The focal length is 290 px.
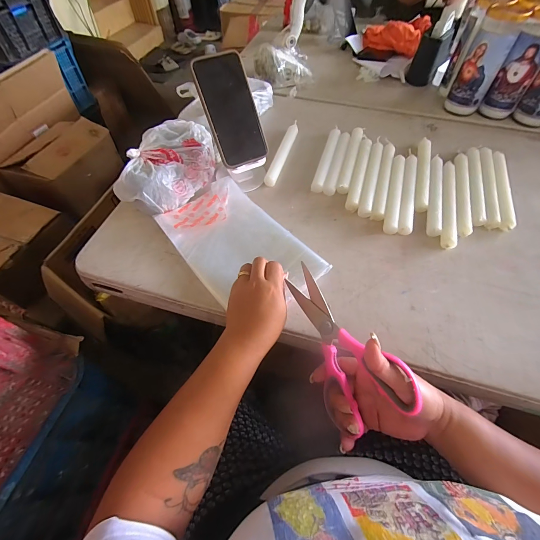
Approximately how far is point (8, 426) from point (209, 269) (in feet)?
1.202

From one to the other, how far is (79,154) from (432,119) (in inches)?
54.19

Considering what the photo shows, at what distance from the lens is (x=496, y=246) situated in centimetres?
46.0

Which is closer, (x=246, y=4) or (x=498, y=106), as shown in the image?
(x=498, y=106)

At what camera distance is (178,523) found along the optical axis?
0.896 ft

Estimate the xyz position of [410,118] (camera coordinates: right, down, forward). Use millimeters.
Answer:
(331, -357, 688)

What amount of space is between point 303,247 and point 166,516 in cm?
34.3

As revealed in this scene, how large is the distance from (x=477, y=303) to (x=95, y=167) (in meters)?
1.562

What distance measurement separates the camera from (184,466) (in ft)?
0.924

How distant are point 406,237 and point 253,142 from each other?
29.8cm

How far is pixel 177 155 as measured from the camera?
0.508 metres

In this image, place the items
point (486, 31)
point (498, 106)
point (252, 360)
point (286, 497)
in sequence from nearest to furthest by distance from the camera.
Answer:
point (286, 497)
point (252, 360)
point (486, 31)
point (498, 106)

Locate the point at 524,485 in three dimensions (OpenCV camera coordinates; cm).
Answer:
(23.1, 19.6, 26.5)

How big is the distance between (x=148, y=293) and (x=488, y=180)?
612 mm

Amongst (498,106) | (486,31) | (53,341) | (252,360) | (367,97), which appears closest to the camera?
(252,360)

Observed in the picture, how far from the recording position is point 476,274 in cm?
43.5

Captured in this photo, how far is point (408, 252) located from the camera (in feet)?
1.507

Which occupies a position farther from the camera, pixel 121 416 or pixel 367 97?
pixel 367 97

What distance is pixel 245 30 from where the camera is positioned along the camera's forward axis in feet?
4.830

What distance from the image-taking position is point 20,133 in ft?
4.442

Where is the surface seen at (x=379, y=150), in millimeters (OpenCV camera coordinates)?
(216, -235, 575)

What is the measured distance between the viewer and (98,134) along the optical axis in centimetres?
137.0

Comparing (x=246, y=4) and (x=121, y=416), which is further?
(x=246, y=4)
